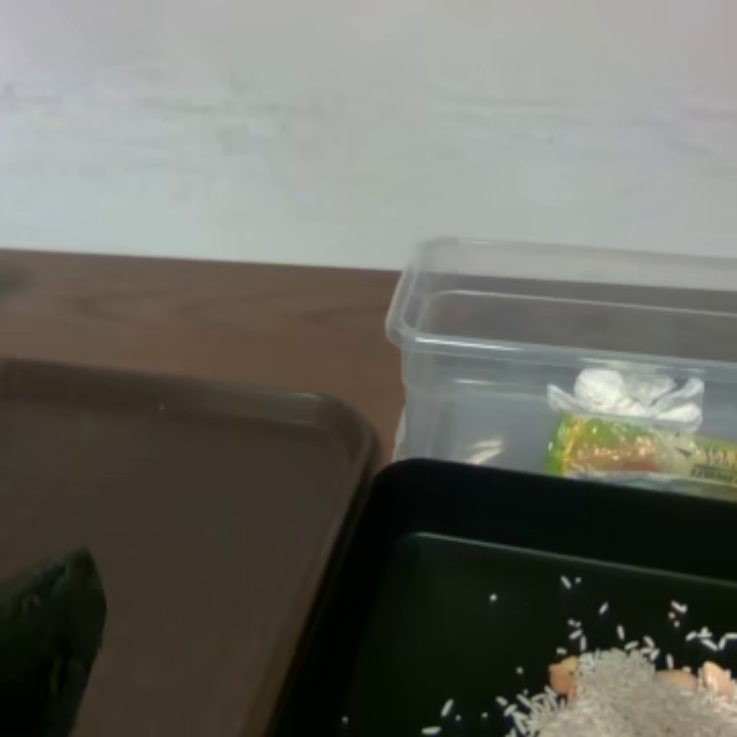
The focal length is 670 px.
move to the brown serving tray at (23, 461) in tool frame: Left by 235 mm, down by 142 mm and forward by 257 mm.
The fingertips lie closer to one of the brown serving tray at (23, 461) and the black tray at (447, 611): the black tray.
